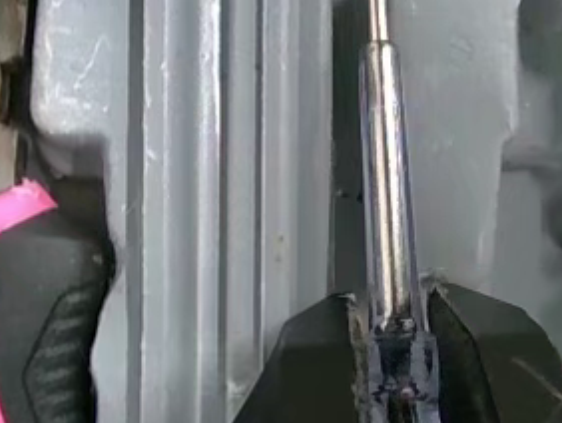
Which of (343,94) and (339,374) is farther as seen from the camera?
(343,94)

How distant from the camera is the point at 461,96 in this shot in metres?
0.106

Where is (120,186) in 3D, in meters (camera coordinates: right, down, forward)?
(-0.020, -0.003, 0.100)

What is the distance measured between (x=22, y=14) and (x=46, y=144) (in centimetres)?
1.7

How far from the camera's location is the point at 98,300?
0.100 m

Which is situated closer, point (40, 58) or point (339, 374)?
point (339, 374)

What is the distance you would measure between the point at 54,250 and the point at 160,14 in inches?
1.27

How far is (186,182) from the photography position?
0.098 m

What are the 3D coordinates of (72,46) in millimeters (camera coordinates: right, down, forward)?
(-26, -21, 101)

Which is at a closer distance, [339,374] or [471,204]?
[339,374]

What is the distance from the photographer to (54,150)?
0.101 metres

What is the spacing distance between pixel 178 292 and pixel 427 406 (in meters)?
0.034

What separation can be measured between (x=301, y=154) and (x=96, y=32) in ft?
0.100

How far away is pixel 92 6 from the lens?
101mm

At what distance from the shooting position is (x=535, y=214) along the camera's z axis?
0.368ft

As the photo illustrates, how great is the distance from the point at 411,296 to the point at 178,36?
1.73 inches

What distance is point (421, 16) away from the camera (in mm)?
107

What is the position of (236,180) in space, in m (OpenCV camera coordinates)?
(-0.005, -0.004, 0.100)

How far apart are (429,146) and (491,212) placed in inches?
0.49

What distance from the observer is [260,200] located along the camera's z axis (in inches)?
3.95

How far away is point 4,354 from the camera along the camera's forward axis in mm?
95
